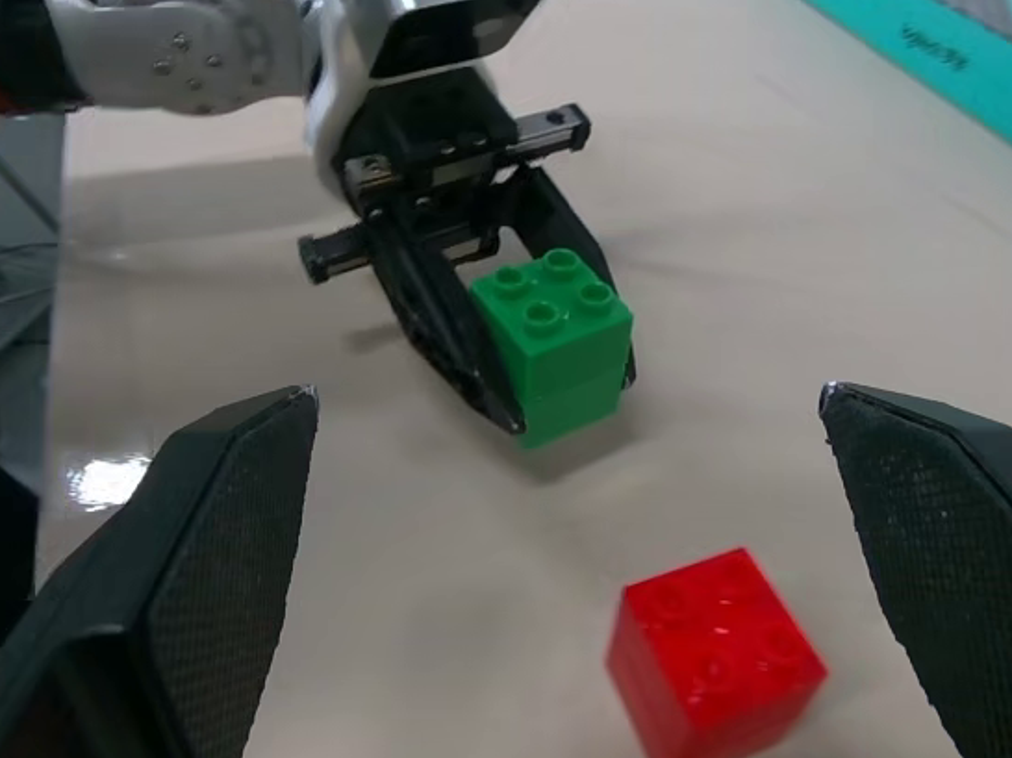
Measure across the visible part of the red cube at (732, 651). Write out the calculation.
Actual size ≈ 4.1 cm
Endpoints: (622, 700), (795, 623)
Size in the image = √((795 − 622)² + (700 − 623)²) = 189 px
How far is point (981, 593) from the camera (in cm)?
7.0
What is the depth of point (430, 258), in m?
0.206
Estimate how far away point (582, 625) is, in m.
0.178
